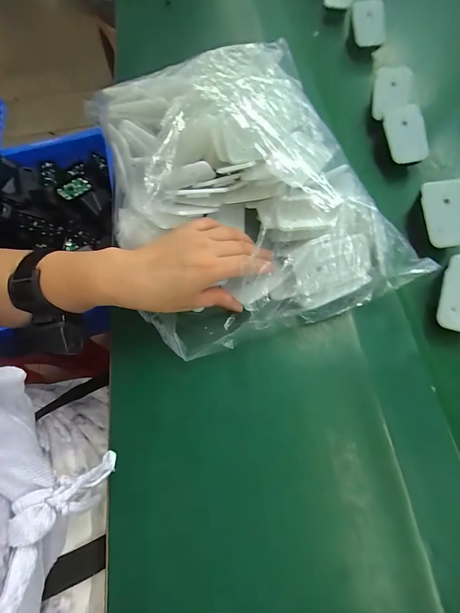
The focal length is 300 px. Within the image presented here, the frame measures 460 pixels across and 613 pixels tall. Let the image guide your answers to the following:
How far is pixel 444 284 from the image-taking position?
268mm

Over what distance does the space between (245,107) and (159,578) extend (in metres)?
0.45

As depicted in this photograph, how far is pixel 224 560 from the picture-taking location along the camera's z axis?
0.27 meters

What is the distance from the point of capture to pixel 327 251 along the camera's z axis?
26.2cm

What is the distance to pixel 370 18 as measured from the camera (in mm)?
377

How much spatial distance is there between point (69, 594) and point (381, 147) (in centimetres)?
53.9

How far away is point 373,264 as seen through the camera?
0.27 m

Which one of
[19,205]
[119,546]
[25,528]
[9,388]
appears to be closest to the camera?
[25,528]

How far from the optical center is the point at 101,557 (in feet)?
0.83

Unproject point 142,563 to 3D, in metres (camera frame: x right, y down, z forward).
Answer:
(-0.082, 0.241, 0.277)

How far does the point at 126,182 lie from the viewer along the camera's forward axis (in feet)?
1.02

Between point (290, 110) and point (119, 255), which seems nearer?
point (119, 255)

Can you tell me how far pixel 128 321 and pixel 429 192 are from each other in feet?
1.08

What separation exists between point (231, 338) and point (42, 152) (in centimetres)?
57.9

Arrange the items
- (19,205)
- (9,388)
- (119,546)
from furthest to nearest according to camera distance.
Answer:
(19,205)
(119,546)
(9,388)

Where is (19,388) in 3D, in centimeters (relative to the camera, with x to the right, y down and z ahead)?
(-15.9, 6.2, 22.4)

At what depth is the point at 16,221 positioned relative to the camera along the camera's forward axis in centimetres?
52.2

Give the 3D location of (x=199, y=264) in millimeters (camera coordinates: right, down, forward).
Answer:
(-26, -35, 248)

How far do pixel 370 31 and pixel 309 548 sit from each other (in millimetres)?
610

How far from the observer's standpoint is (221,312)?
1.006 feet

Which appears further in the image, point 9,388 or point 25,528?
point 9,388

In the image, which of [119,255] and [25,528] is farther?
[119,255]

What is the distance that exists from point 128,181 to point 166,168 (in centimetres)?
5.2
